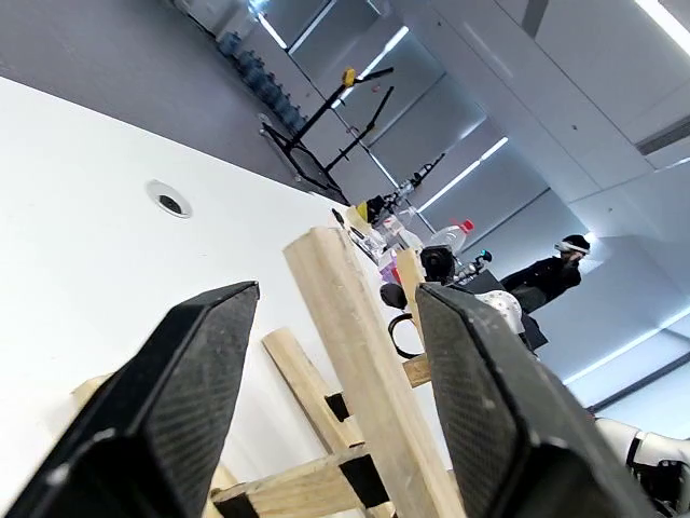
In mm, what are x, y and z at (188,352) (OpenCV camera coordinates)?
(-30, 14, 61)

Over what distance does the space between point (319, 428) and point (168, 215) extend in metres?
0.299

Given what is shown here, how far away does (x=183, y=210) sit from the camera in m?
0.417

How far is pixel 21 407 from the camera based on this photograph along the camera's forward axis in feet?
0.579

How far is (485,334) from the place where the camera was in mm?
64

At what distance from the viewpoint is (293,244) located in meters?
0.118

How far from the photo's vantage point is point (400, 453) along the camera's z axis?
0.114 metres

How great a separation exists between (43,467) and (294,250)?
0.282 ft

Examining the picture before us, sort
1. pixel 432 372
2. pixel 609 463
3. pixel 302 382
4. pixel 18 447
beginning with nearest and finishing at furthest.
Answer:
pixel 609 463 < pixel 432 372 < pixel 18 447 < pixel 302 382

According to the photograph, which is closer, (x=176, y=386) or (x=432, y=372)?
(x=176, y=386)

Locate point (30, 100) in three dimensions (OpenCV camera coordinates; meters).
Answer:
(-0.317, -0.177, 0.321)

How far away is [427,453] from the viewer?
11.6cm

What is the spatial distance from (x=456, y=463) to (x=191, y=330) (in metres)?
0.064

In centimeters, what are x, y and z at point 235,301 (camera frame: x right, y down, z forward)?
(-2.9, 0.6, 8.5)

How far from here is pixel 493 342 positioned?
62mm

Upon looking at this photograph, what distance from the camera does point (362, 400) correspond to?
0.114 meters

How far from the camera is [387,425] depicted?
11.3cm

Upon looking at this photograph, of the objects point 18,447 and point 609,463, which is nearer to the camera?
point 609,463

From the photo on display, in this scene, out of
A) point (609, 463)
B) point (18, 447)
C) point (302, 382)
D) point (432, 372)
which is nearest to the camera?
point (609, 463)

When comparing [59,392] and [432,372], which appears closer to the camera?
[432,372]

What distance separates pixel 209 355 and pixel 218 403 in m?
0.013

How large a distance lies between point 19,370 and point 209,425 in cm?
19.9
